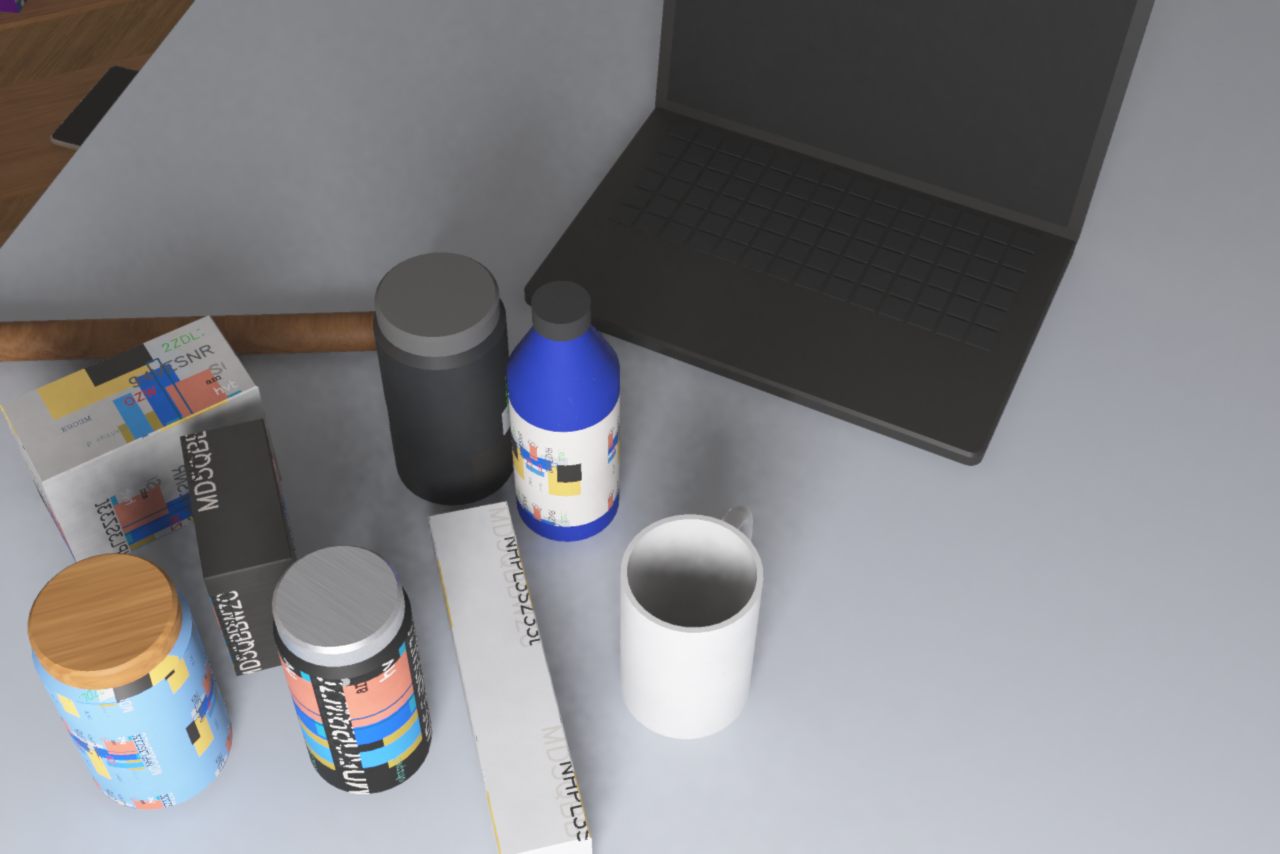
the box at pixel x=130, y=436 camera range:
0.874m.
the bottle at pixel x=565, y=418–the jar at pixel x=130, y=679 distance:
0.251m.
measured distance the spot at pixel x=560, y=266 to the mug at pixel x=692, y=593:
0.279m.
